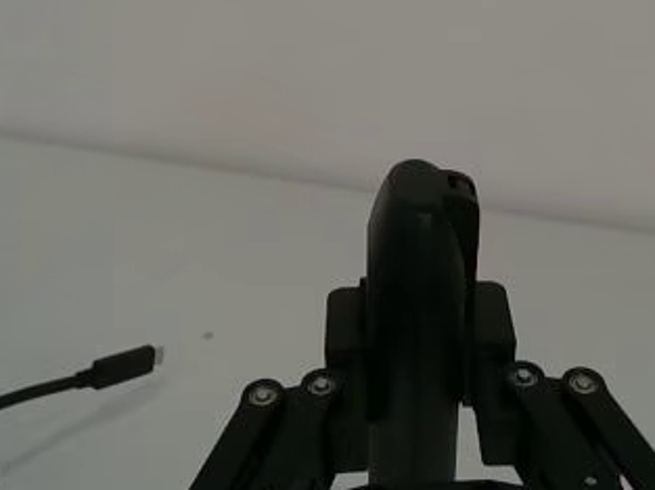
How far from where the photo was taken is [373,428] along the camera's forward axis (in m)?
0.163

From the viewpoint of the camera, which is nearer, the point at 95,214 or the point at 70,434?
the point at 70,434

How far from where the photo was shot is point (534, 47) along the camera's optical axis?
50.9cm

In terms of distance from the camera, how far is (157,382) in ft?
1.379

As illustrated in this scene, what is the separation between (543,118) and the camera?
538mm

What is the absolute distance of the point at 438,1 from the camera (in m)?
0.508

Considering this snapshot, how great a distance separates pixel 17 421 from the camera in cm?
40.4

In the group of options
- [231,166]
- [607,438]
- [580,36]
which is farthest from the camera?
[231,166]

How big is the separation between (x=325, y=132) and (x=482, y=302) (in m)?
0.440

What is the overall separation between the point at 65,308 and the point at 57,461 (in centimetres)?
10.6

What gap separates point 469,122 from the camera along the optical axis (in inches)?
21.80

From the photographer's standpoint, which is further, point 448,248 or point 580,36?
point 580,36

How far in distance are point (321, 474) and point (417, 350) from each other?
1.10 inches

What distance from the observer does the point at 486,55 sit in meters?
0.522

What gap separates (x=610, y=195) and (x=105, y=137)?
385 mm

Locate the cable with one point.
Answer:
(26, 398)

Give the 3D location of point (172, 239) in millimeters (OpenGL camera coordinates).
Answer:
(-94, 4, -515)

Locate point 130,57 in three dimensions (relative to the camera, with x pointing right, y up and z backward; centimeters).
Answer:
(-14.4, 13.8, -60.3)
